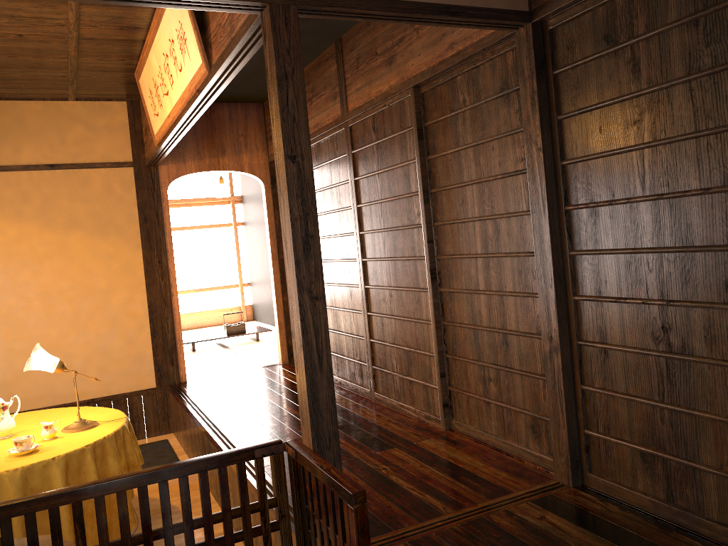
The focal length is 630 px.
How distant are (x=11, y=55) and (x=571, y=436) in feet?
13.7

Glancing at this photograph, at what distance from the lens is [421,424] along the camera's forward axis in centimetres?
384

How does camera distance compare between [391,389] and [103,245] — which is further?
[103,245]

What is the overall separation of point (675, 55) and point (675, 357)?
3.47 feet

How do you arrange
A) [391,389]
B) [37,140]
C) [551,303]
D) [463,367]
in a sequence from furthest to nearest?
[37,140], [391,389], [463,367], [551,303]

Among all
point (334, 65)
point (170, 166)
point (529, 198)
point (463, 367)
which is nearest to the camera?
point (529, 198)

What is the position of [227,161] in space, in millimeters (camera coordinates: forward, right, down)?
(6033, -1310, -897)

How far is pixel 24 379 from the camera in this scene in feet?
17.3

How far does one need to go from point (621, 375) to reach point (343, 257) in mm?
2638

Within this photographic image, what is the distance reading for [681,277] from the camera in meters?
2.22

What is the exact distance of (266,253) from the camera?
30.7ft

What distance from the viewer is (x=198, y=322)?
32.9 feet

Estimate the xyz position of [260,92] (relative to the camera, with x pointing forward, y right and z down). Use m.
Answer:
(5.78, -0.95, -1.49)

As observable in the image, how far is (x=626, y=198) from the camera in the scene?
2386 mm

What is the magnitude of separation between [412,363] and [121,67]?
3.06 m

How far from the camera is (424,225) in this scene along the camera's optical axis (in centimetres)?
365

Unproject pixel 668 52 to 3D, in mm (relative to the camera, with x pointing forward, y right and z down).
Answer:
(2183, 1055, -699)

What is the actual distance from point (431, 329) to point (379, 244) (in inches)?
30.4

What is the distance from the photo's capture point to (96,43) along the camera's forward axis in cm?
414

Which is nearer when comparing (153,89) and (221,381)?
(153,89)

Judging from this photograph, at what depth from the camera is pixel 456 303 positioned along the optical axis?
11.6ft

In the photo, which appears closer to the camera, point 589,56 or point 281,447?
point 281,447

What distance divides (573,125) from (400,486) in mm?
1778
